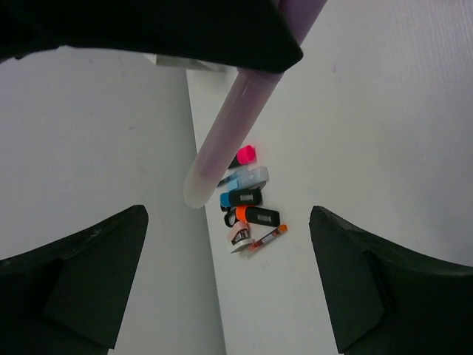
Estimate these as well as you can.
**If y coordinates were measured upward from the bottom edge of the photo, which of the pink marker located at x=253, y=86 or the orange marker located at x=281, y=229 would have the larger y?**
The pink marker

**In a depth visualization where nearer surfaces are drawn brighter, which would appear brighter, the pink marker located at x=253, y=86 or the orange marker located at x=281, y=229?**
The pink marker

**A curtain is lowered over the photo from its top edge. Which of the orange marker located at x=281, y=229 or the pink marker located at x=253, y=86 gets covered first?**
The pink marker

